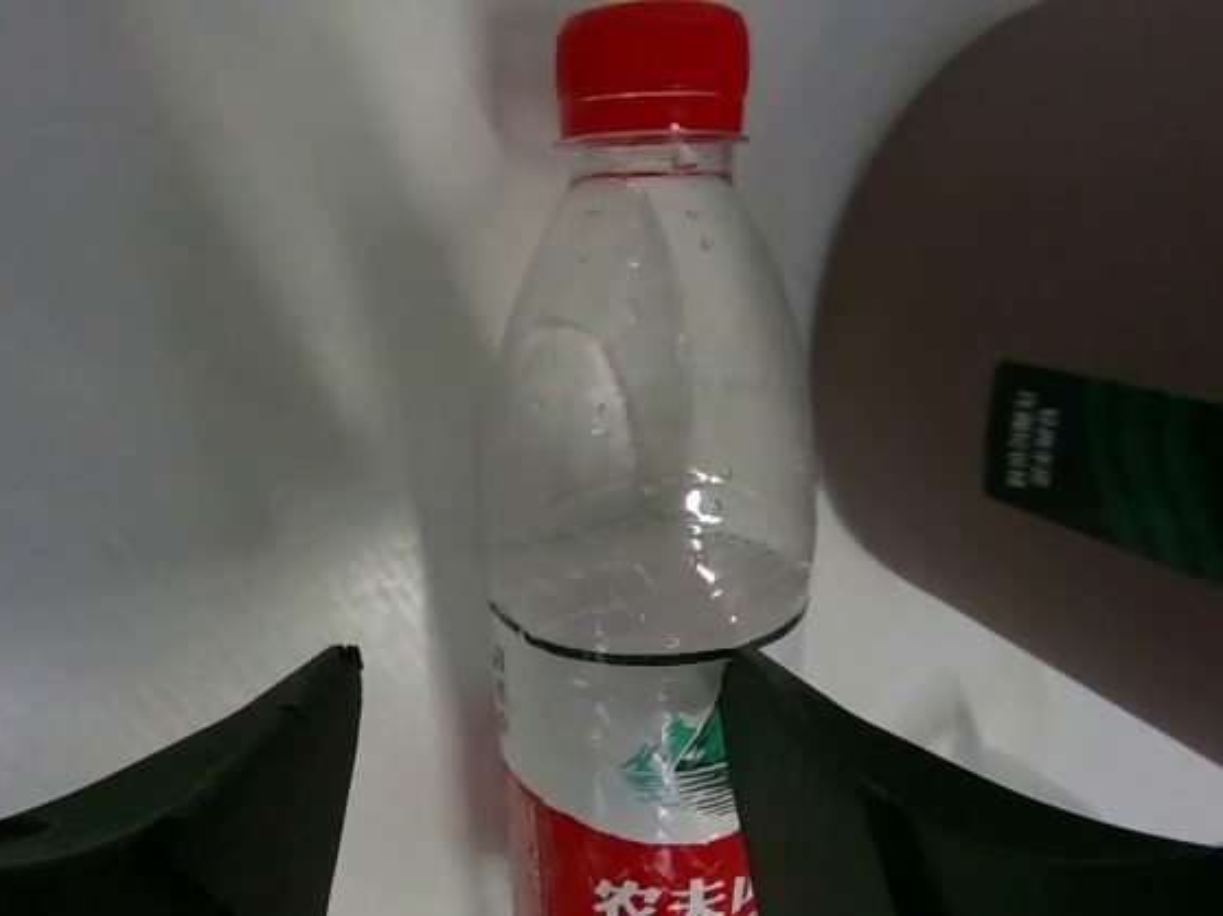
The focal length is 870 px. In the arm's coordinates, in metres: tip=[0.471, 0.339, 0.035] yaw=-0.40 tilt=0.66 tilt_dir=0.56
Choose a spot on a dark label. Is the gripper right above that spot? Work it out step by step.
Dark label: pixel (1125, 465)
Going straight down, the gripper lands at: (539, 661)
Offset right in the image ≈ 0.085 m
Offset up in the image ≈ 0.035 m
Image right, in the arm's axes = (cos(yaw), sin(yaw)) = (cos(-0.40), sin(-0.40)) = (0.921, -0.389)
Image up, in the arm's axes = (-sin(yaw), cos(yaw)) = (0.389, 0.921)
Move = offset right × image right + offset up × image up = 0.085 × (0.921, -0.389) + 0.035 × (0.389, 0.921) = (0.092, -0.001) m
Goal = tip + move = (0.471, 0.339) + (0.092, -0.001) = (0.563, 0.338) m
Distance to move = √(0.092² + (-0.001)²) = 0.092 m
Lined up (within 0.02 m)? 0.092 ≥ 0.02, so no
